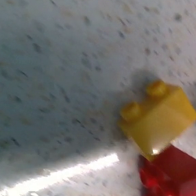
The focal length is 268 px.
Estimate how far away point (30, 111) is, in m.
0.11
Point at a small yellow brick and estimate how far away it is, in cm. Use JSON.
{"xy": [158, 116], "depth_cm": 11.8}
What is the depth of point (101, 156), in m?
0.13
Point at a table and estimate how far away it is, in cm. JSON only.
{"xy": [12, 36], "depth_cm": 10.7}
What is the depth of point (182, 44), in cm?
13.3
